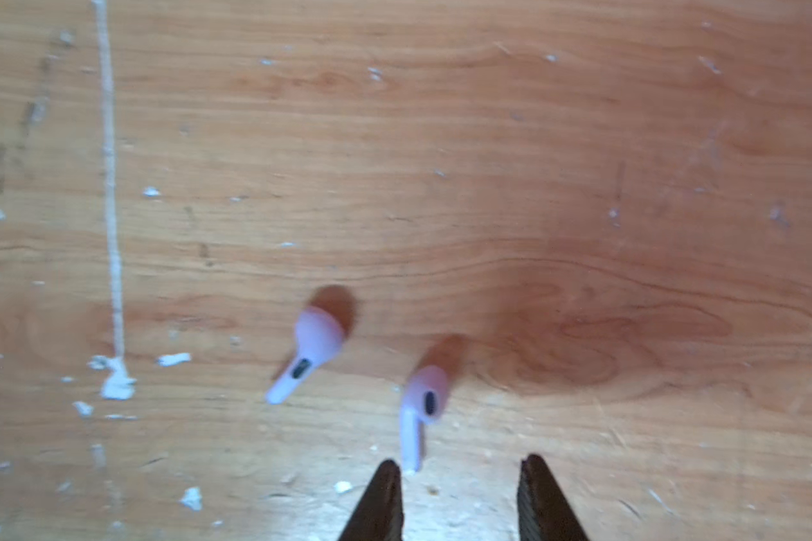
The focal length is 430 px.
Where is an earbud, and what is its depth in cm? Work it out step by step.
Position in the image: (423, 401)
Opposite edges: (404, 471), (433, 366)
Apparent size = √((433 − 404)² + (471 − 366)²) = 109 px
Actual size ≈ 3.3 cm
Depth = focal length × actual size / apparent size = 430 × 3.3 / 109 = 13.0 cm
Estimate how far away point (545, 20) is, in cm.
14.2
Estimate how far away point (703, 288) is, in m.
0.14
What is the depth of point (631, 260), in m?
0.14
